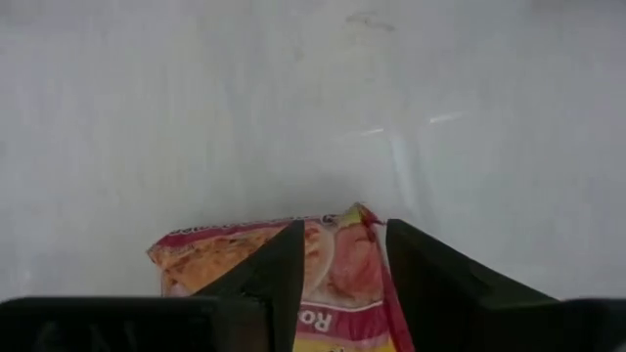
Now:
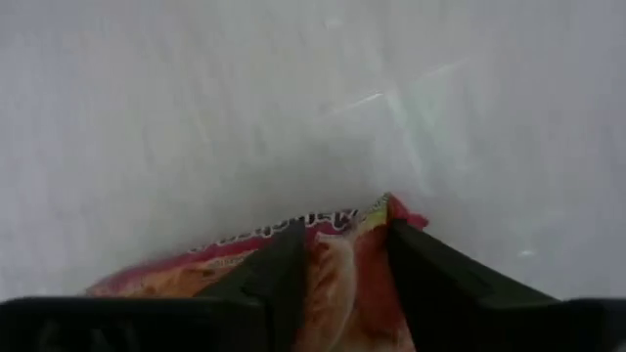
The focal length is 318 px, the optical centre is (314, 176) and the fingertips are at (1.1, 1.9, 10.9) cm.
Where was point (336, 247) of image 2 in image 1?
[322, 232]
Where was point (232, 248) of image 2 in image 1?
[250, 227]
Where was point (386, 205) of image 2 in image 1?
[358, 210]
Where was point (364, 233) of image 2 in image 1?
[343, 227]
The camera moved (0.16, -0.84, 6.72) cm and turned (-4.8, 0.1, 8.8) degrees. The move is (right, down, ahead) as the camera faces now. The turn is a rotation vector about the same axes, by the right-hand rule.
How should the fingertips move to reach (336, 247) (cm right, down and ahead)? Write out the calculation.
Match in image 1: (322, 232)
Lens distortion: small
With the camera's turn undone = (322, 232) rotated by (4.8, -0.1, -8.8) degrees = (328, 203)
Disparity in y = 203 - 247 = -44 px
Pixels from centre = 203 - 176 = 27 px
Depth = (focal length * move down - pixels from centre * move ahead) / disparity = (318 * (-0.84) - 27 * 6.72) / (-44) = (-267.12 - 181.44) / (-44) = -448.56 / (-44) = 10.2 cm
Right of the camera = (x - centre x) * depth / focal length = (336 - 314) * 10.2 / 318 = 0.7 cm
Down from the camera = (y - centre y) * depth / focal length = (247 - 176) * 10.2 / 318 = 2.3 cm
Offset = (right, down, depth) - fingertips = (0.7, 2.3, 10.2) - (1.1, 1.9, 10.9) = (-0.4, 0.4, -0.7) cm
Is that point where the fingertips would close? yes
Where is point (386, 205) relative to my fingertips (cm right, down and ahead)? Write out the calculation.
Match in image 1: (358, 210)
Lens distortion: small
With the camera's turn undone = (358, 210) rotated by (4.8, -0.1, -8.8) degrees = (360, 176)
Disparity in y = 176 - 205 = -29 px
Pixels from centre = 176 - 176 = 0 px
Depth = (focal length * move down - pixels from centre * move ahead) / disparity = (318 * (-0.84) - 0 * 6.72) / (-29) = (-267.12 - 0) / (-29) = -267.12 / (-29) = 9.2 cm
Right of the camera = (x - centre x) * depth / focal length = (386 - 314) * 9.2 / 318 = 2.1 cm
Down from the camera = (y - centre y) * depth / focal length = (205 - 176) * 9.2 / 318 = 0.8 cm
Offset = (right, down, depth) - fingertips = (2.1, 0.8, 9.2) - (1.1, 1.9, 10.9) = (1.0, -1.1, -1.7) cm
Is that point where the fingertips would close? maybe
